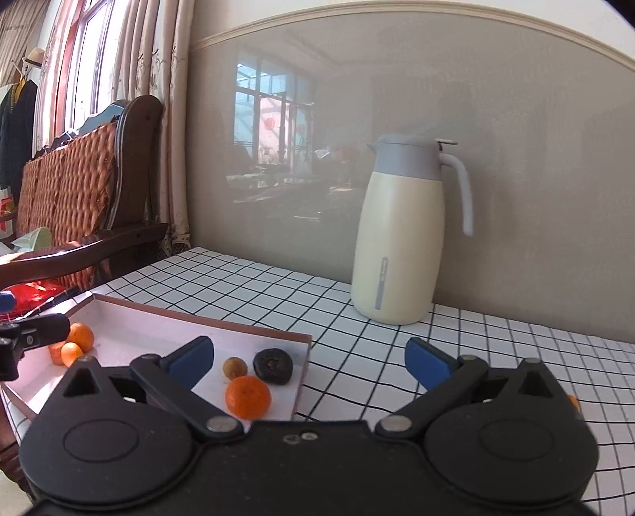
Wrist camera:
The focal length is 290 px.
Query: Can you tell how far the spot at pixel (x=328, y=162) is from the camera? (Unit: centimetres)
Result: 53.7 centimetres
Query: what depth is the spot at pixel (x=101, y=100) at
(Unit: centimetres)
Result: 103.0 centimetres
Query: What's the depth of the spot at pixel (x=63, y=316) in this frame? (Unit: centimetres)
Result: 14.1 centimetres
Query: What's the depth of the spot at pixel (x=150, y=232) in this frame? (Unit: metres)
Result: 0.641 metres
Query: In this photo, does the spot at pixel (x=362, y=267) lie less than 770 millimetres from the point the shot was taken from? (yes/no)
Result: Yes
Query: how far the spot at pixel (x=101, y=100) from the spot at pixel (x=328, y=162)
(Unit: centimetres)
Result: 135.7 centimetres
